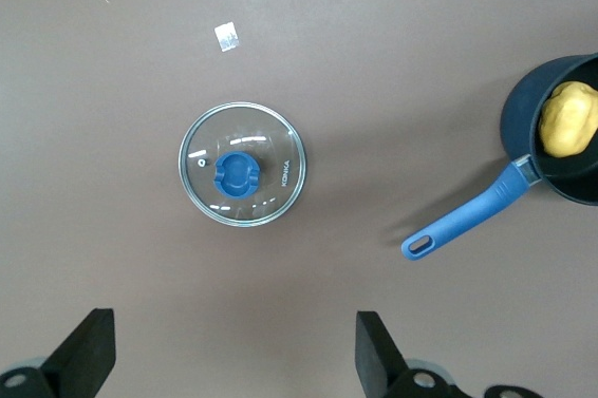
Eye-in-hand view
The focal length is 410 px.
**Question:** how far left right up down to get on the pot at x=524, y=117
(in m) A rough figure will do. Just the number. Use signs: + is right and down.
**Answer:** [0.30, -0.09]

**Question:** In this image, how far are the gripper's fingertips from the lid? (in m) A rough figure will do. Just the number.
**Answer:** 0.35

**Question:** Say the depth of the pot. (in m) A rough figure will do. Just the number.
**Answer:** 0.45

